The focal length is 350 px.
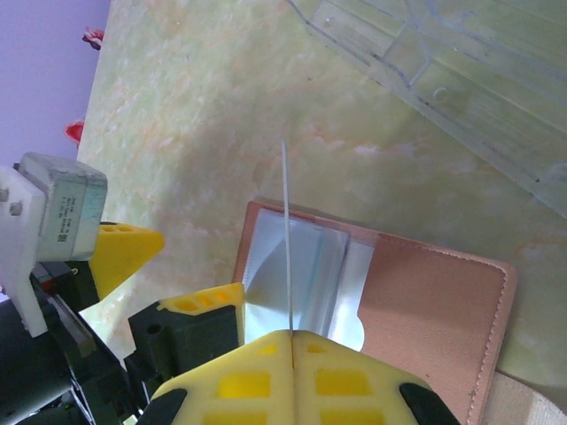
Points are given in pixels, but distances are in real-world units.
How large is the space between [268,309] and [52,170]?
134mm

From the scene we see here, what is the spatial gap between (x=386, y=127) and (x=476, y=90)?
44 millimetres

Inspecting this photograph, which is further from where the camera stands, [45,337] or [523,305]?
[45,337]

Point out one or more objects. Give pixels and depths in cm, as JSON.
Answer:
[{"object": "card holder", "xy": [425, 301], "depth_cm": 15.4}]

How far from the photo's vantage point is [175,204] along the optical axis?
31.7cm

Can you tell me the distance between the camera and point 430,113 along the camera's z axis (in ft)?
0.548

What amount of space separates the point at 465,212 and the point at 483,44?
3.05 inches

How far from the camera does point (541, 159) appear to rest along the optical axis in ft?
0.438

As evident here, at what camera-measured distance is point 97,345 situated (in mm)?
164

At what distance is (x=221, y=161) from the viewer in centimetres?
27.9

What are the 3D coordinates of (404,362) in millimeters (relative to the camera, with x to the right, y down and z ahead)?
(54, 68, 155)

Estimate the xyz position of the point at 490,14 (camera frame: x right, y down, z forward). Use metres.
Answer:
(0.092, -0.090, 0.154)

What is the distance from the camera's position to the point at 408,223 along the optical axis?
166 mm

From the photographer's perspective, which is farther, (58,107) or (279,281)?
(58,107)

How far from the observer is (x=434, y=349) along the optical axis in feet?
0.486

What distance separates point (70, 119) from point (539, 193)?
0.706m

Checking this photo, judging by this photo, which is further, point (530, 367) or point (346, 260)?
point (346, 260)

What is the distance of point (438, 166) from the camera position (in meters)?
0.160
